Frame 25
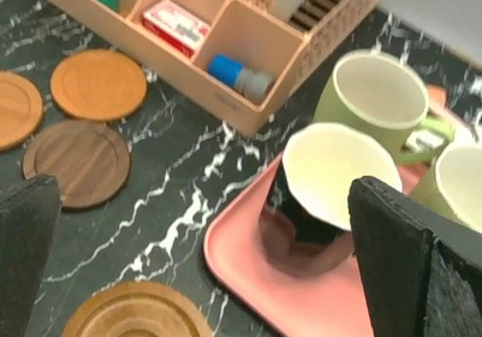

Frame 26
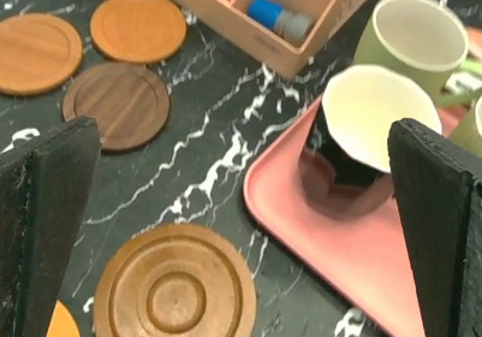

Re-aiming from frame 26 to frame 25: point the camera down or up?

up

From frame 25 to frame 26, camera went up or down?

down

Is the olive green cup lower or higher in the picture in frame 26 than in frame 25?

higher

